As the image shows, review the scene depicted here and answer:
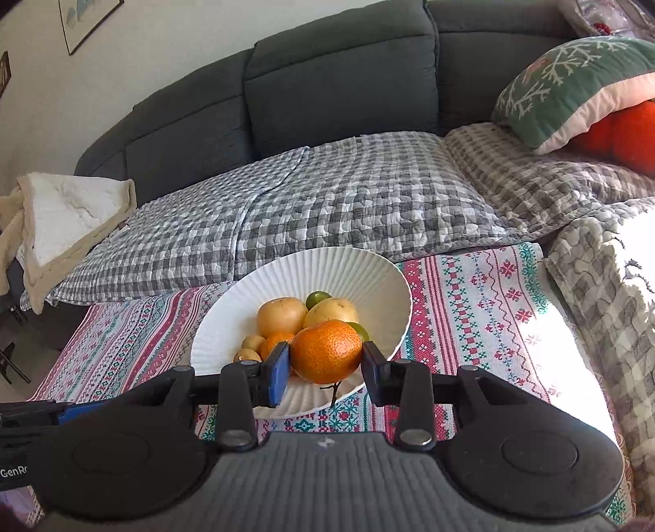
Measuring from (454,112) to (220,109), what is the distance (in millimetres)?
712

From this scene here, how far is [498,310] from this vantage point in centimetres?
24.5

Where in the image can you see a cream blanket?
(61, 212)

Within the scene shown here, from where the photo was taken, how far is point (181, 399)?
0.070 m

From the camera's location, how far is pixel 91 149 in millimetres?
1101

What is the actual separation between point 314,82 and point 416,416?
2.837ft

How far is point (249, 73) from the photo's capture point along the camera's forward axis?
80.2 centimetres

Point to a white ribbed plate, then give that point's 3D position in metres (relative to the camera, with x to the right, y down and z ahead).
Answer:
(360, 266), at (0.036, -0.012, 0.313)

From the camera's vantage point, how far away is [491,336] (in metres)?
0.227

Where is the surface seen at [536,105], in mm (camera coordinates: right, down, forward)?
(296, -240, 297)

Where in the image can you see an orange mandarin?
(326, 351)

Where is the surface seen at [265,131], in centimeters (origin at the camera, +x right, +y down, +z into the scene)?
(-17.7, -44.0, 83.2)

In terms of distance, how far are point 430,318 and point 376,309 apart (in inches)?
2.04

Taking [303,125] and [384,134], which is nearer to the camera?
[384,134]

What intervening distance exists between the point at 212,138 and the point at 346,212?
0.724 meters

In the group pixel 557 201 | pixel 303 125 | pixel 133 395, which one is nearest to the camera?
pixel 133 395

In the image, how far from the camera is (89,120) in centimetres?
107.5

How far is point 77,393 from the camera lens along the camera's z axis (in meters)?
0.317

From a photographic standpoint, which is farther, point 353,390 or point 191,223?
point 191,223

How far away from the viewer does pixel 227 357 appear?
274mm
